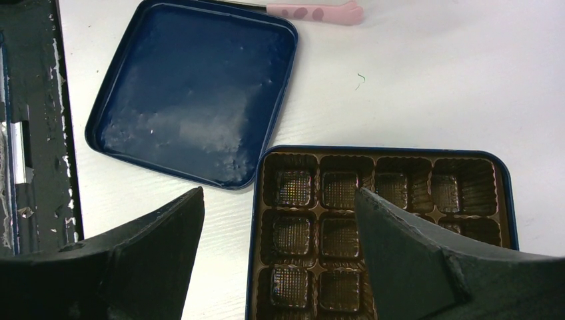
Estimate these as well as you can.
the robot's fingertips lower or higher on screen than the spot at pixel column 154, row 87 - Lower.
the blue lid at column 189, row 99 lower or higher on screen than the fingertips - Higher.
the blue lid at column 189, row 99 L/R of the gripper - Left.
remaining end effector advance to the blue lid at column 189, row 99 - 0.15m.
